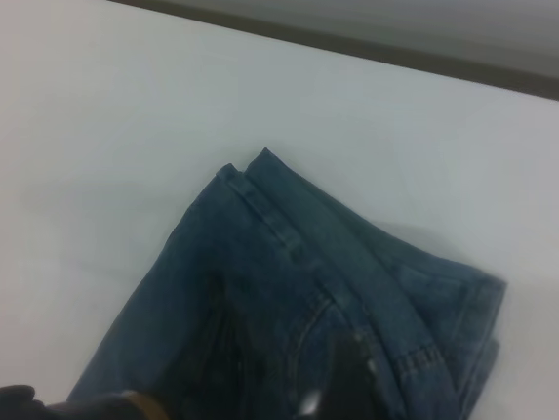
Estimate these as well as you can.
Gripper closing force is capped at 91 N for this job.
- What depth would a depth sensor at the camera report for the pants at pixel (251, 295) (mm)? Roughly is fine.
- About 452 mm
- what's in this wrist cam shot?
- A dark blue denim-like garment lies bunched or folded on a white surface, with a blurry dark part of what looks like the gripper at the bottom left.
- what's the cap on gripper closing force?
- It's capped at 91 N.
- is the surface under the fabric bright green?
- No, it's white.
